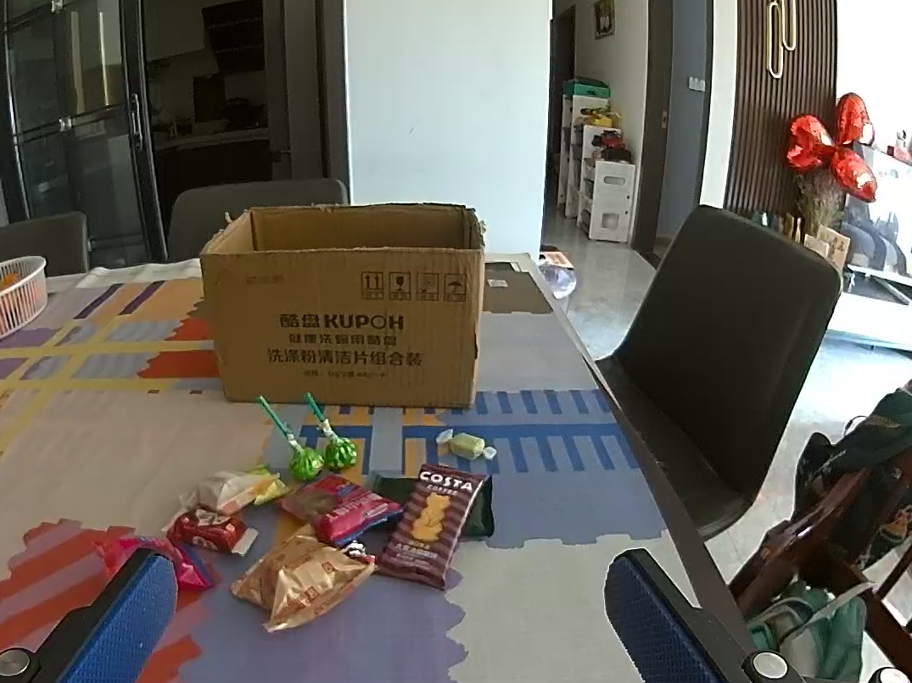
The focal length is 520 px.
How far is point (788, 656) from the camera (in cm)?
35.2
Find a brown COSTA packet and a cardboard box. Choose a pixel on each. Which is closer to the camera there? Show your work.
Brown COSTA packet: at (418, 552), depth ≈ 31.4 cm
Cardboard box: at (343, 304), depth ≈ 41.3 cm
Depths: 31.4 < 41.3
Closer to the camera: brown COSTA packet
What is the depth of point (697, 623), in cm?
7.3
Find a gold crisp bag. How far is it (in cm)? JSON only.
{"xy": [300, 580], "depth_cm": 26.7}
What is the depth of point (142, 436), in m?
0.441
